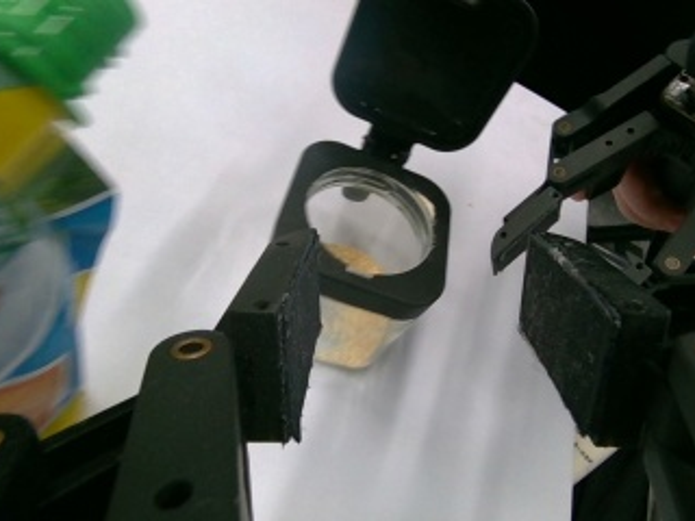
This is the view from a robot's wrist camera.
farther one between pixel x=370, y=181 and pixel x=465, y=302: pixel x=465, y=302
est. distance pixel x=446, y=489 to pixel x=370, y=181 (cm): 15.8
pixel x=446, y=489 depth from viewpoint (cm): 23.5
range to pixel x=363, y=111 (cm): 21.8
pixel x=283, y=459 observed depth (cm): 21.9
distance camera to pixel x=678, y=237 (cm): 16.8
